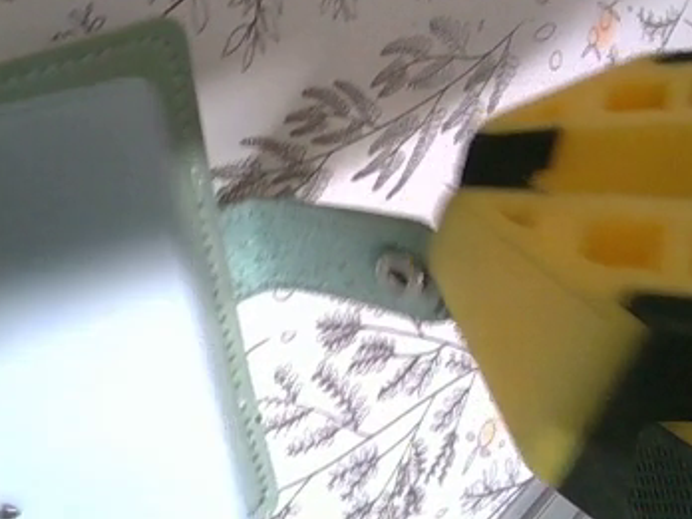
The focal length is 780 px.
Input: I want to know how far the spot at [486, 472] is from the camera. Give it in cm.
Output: 25.8 centimeters, roughly.
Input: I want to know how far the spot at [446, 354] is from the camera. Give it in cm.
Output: 22.5 centimeters, roughly.
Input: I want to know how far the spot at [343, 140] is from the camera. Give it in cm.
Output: 17.3 centimeters, roughly.
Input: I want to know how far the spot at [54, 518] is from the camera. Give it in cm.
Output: 13.6 centimeters, roughly.
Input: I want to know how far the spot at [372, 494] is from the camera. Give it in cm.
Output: 21.5 centimeters, roughly.
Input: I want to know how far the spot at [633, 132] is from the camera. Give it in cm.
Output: 12.3 centimeters, roughly.
